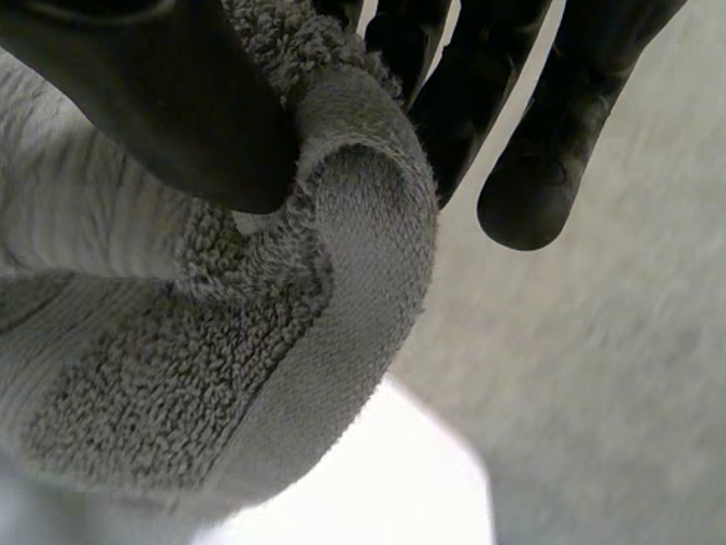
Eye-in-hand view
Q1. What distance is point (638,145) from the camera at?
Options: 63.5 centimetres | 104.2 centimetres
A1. 63.5 centimetres

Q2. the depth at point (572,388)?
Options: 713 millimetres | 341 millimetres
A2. 713 millimetres

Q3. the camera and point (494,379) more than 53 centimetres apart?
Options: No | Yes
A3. Yes

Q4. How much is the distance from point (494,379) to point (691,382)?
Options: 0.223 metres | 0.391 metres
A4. 0.223 metres

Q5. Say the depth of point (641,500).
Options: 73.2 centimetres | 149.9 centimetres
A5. 73.2 centimetres

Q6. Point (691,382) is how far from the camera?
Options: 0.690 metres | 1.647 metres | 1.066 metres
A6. 0.690 metres

